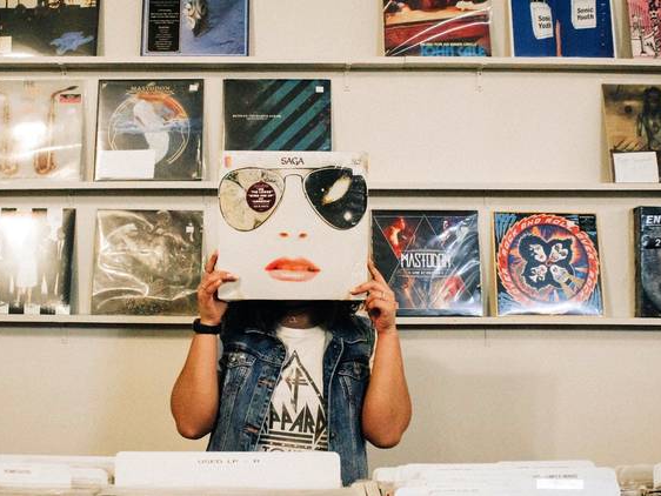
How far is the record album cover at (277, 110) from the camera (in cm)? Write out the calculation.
Edge pixels: (224, 116), (332, 116)
Physical span ~ 37.4 cm
Apparent span = 332 - 224 = 108 px
Focal length ~ 550 px
Depth = focal length * physical span / apparent span = 550 * 37.4 / 108 = 190.5 cm
